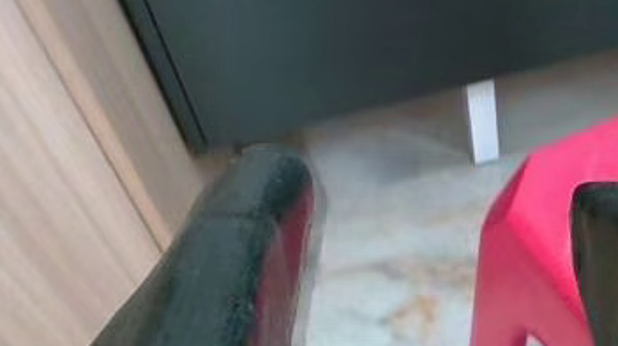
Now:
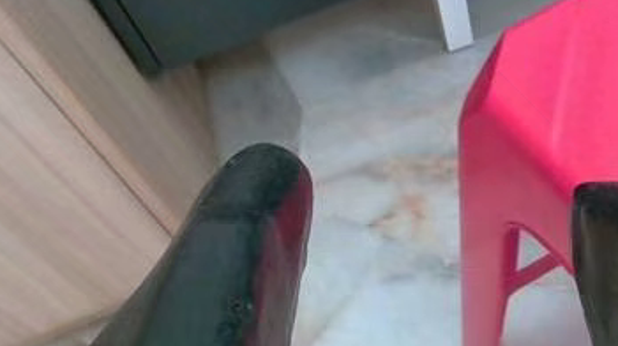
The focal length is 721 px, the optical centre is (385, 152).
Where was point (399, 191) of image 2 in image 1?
[414, 291]
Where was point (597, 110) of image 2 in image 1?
hidden
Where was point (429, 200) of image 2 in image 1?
[441, 303]
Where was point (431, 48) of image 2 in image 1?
[459, 159]
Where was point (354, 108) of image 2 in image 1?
[378, 207]
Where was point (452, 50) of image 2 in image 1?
[479, 163]
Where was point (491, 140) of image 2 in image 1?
[510, 248]
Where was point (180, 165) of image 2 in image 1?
hidden
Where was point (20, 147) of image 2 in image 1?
[73, 204]
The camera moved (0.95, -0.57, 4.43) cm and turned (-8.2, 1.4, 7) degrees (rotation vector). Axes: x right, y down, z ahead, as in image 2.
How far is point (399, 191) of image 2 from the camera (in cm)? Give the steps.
Match in image 1: (414, 291)
Lens distortion: small
Without the rotation = (414, 291) rotated by (8.2, -1.4, -7) degrees = (406, 183)
Shift in y = 183 - 191 = -8 px, too small to triangulate
Depth by eye ≈ 88.1 cm
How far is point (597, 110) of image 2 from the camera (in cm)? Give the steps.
Match in image 1: hidden, so can't triangulate
Depth by eye ≈ 33.0 cm
